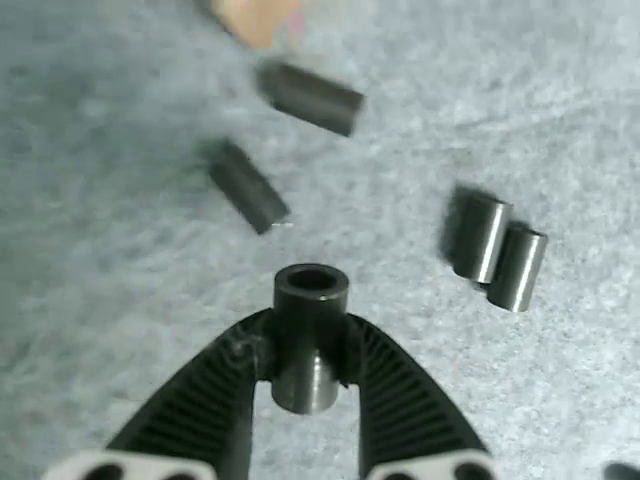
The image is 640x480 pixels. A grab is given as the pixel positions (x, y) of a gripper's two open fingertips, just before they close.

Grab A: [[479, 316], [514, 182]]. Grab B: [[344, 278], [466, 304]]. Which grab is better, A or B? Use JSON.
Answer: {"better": "A", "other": "misses"}

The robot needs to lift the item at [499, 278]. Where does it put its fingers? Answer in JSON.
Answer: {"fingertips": [[432, 240], [558, 262]]}

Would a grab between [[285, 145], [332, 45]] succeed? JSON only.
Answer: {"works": true}

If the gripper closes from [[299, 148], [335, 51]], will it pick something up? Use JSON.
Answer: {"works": true}

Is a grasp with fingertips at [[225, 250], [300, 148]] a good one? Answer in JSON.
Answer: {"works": true}

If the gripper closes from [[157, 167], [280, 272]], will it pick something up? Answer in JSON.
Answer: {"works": false, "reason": "slips"}

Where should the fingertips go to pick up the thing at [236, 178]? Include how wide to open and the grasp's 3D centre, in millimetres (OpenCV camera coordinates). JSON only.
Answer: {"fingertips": [[218, 219], [286, 160]], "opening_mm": 39, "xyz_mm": [-34, -21, 191]}

